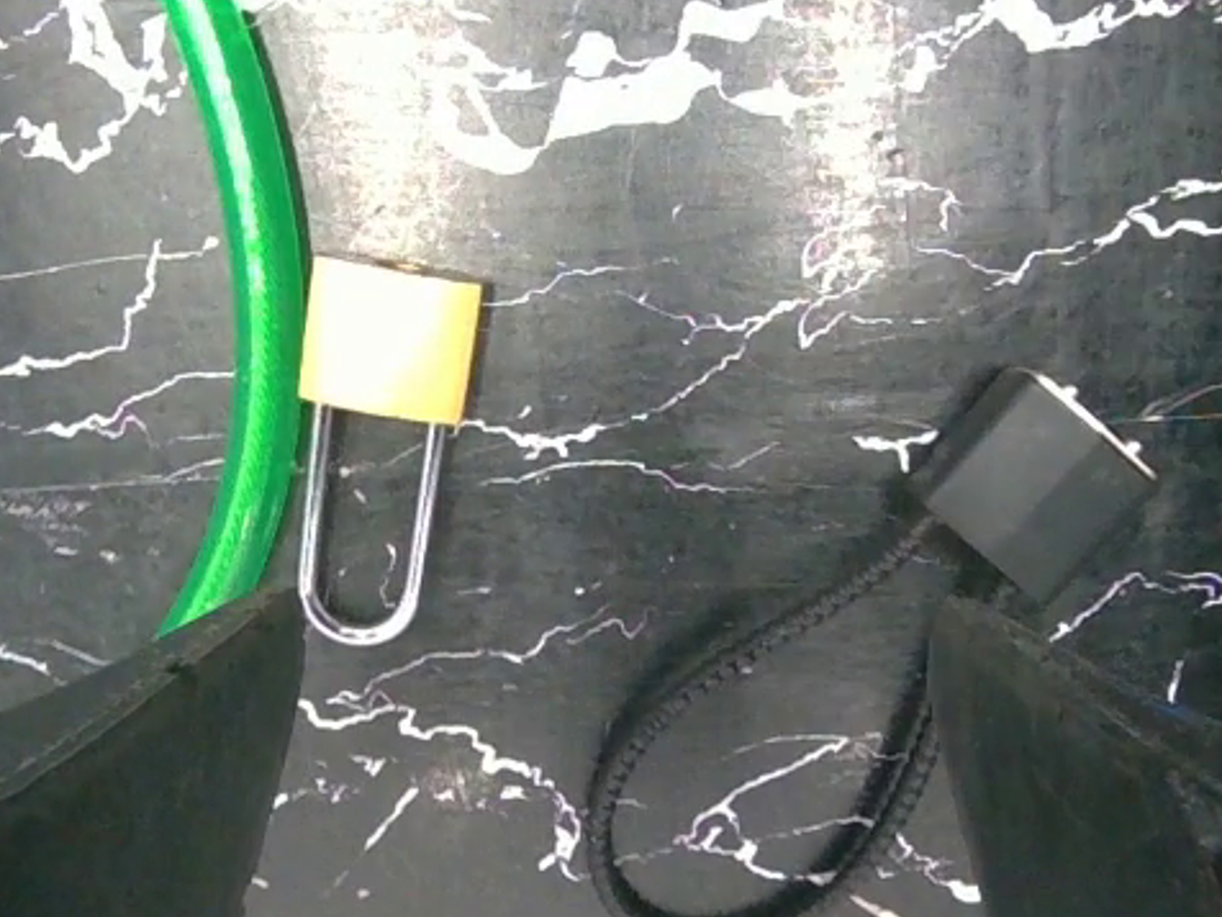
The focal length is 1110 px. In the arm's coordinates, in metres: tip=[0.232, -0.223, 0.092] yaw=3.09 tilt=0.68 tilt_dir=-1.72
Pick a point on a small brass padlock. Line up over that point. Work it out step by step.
Small brass padlock: at (388, 335)
Where the gripper would land: (590, 505)
Error right in the image ≈ -0.036 m
Error up in the image ≈ 0.034 m
Image right, in the arm's axes = (cos(yaw), sin(yaw)) = (cos(3.09), sin(3.09)) = (-0.999, 0.052)
Image up, in the arm's axes = (-sin(yaw), cos(yaw)) = (-0.052, -0.999)
Move = error right × image right + error up × image up = -0.036 × (-0.999, 0.052) + 0.034 × (-0.052, -0.999) = (0.034, -0.036) m
Target = tip + move = (0.232, -0.223) + (0.034, -0.036) = (0.266, -0.259) m
Distance to move = √(0.034² + (-0.036)²) = 0.050 m
Lined up already (within 0.02 m)? 0.050 ≥ 0.02, so no
